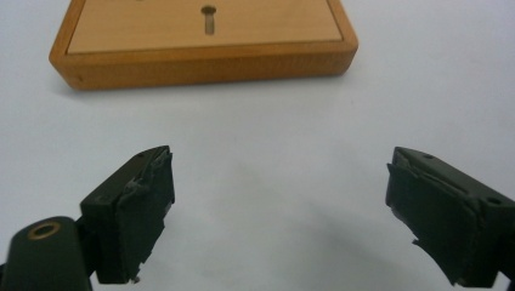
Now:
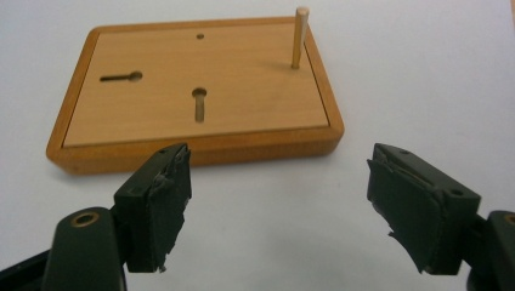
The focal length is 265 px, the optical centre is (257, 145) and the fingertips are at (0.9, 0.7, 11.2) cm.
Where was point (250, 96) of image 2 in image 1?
[261, 13]
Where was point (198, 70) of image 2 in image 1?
out of view
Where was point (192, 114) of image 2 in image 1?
[202, 28]
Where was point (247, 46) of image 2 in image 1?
out of view
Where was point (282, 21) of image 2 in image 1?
out of view
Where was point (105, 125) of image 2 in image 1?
[111, 35]
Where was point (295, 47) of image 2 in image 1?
out of view
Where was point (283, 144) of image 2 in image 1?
[296, 56]
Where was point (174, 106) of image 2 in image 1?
[183, 20]
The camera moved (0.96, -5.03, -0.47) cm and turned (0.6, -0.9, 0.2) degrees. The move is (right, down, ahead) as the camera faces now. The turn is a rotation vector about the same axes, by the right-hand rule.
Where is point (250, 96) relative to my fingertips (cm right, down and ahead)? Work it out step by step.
In image 1: (261, 13)
Lens distortion: small
Corrected for the turn = (261, 13) rotated by (-0.6, 0.9, -0.2) degrees = (265, 16)
Disparity in y = 16 − 96 = -80 px
Pixels from centre = 16 − 145 = -129 px
Depth = (focal length × move down − pixels from centre × move ahead) / disparity = (265 × (-5.03) − (-129) × (-0.47)) / (-80) = (-1332.95 − 60.63) / (-80) = -1393.58 / (-80) = 17.4 cm
Right of the camera = (x − centre x) × depth / focal length = (250 − 257) × 17.4 / 265 = -0.5 cm
Down from the camera = (y − centre y) × depth / focal length = (96 − 145) × 17.4 / 265 = -3.2 cm
From the fingertips = (right, down, depth) − fingertips = (-0.5, -3.2, 17.4) − (0.9, 0.7, 11.2) = (-1.4, -3.9, 6.2) cm
If I closed now, would that point be between the fingertips? no
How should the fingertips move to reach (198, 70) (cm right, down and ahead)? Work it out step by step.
In image 1: out of view, so can't triangulate
Depth ≈ 18.4 cm
Right of the camera = (x − centre x) × depth / focal length = (198 − 257) × 18.4 / 265 = -4.1 cm
Down from the camera = (y − centre y) × depth / focal length = (70 − 145) × 18.4 / 265 = -5.2 cm
From the fingertips = (right, down, depth) − fingertips = (-4.1, -5.2, 18.4) − (0.9, 0.7, 11.2) = (-5.0, -5.9, 7.2) cm
If I closed now, would that point be between the fingertips? no
